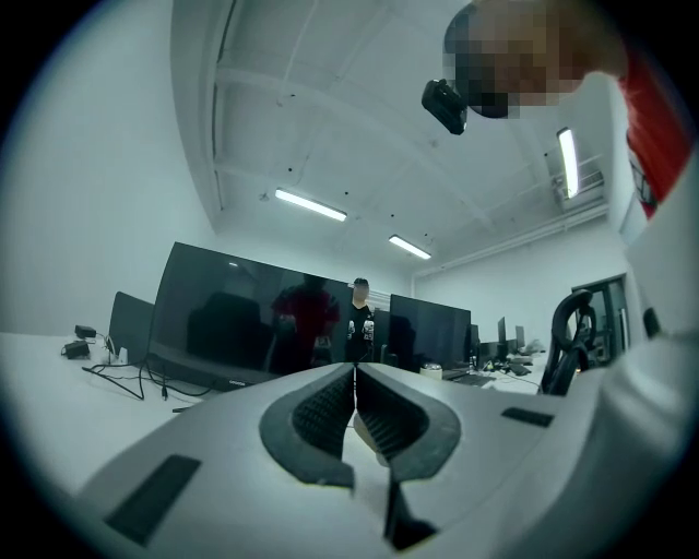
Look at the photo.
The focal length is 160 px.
In camera coordinates, the surface at (470, 143) has a depth of 1.6 m.
Comparing how far the surface at (404, 162) and the surface at (484, 226) are from the camera, the farther is the surface at (484, 226).
As for the surface at (498, 237) and the surface at (465, 173), the farther away is the surface at (498, 237).
From where the picture was taken, the surface at (353, 145) is about 2.0 m away.
In camera coordinates, the surface at (314, 150) has a depth of 2.1 m.
The surface at (314, 150) and the surface at (484, 226) are 3.8 m apart.
